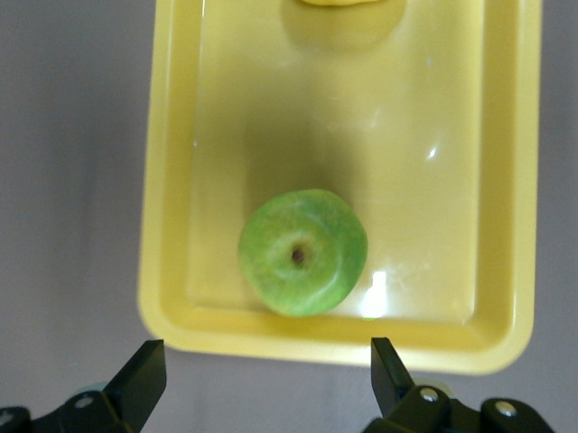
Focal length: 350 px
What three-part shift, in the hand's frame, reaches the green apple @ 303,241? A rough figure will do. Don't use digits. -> Right two centimetres; up four centimetres; forward three centimetres.
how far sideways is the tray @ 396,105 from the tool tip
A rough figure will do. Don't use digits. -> Right nine centimetres.
